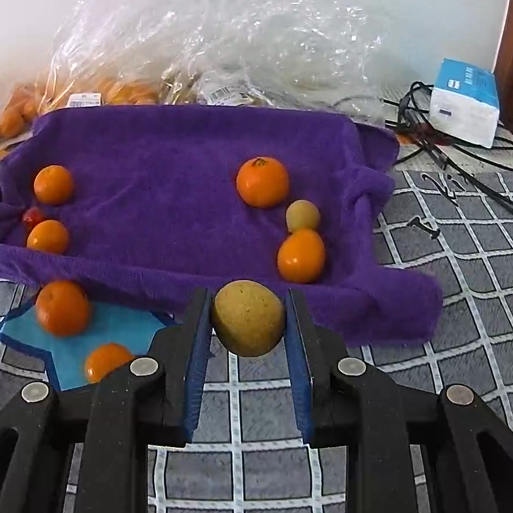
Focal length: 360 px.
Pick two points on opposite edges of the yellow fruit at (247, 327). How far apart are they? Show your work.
True size ≈ 2.4 cm
Endpoints: (245, 356), (252, 281)
Size in the image = √((252 - 245)² + (356 - 281)²) = 75 px
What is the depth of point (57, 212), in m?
0.294
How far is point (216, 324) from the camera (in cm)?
10.8
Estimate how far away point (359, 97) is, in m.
0.410
